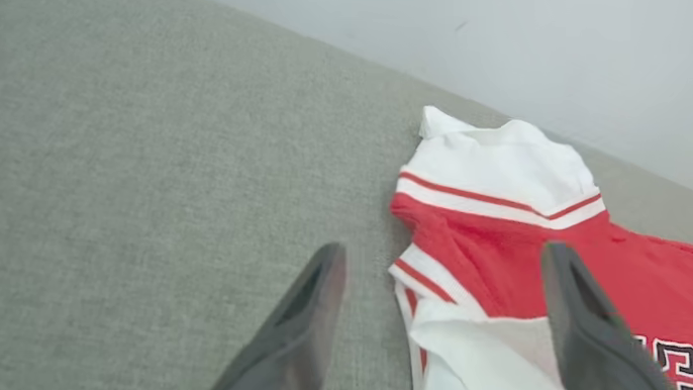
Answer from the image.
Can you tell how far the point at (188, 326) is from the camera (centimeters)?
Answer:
18.4 cm.
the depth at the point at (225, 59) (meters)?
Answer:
0.320 m.
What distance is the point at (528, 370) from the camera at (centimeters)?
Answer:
18.8 cm.
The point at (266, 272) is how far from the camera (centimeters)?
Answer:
21.1 cm.
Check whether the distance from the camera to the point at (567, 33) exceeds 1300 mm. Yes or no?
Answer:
No.
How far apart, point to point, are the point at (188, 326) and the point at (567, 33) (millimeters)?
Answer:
607 mm.
